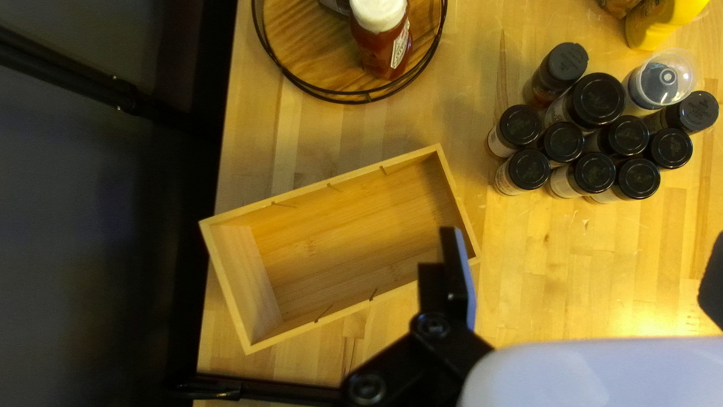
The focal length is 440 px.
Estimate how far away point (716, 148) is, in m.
0.568
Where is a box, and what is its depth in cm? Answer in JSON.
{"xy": [322, 246], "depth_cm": 57.2}
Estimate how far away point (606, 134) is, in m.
0.467
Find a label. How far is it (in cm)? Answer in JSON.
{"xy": [400, 42], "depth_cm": 46.6}
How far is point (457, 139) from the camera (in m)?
0.580
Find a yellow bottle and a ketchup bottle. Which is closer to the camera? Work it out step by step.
Yellow bottle: pixel (673, 6), depth ≈ 47.8 cm
Ketchup bottle: pixel (378, 1), depth ≈ 39.8 cm
Compare the depths: 39.8 < 47.8
Closer to the camera: ketchup bottle
